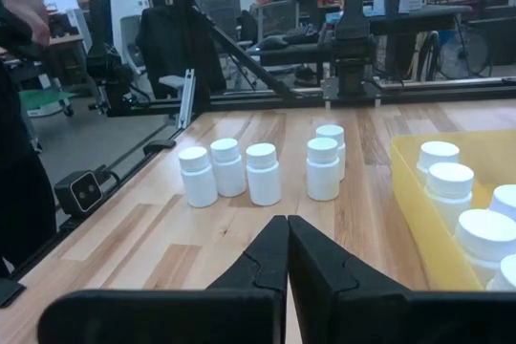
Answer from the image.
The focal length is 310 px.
Question: Would the round cap seen at (261, 151) go between two walls 4.9 centimetres apart?
Answer: yep

Question: What is the depth value of the round cap seen at (261, 151)?
Answer: 36.7 centimetres

Question: Determine the physical width of the bottle seen at (197, 172).
Answer: 3.8 centimetres

Question: If I'm looking through this camera, how far away is the bottle seen at (197, 172)?
Answer: 38.0 centimetres

Question: Between the round cap seen at (261, 151) and the bottle seen at (197, 172), how far is it?
Answer: 8.3 centimetres

Question: How long is the bottle seen at (197, 172)?
Answer: 7.8 centimetres

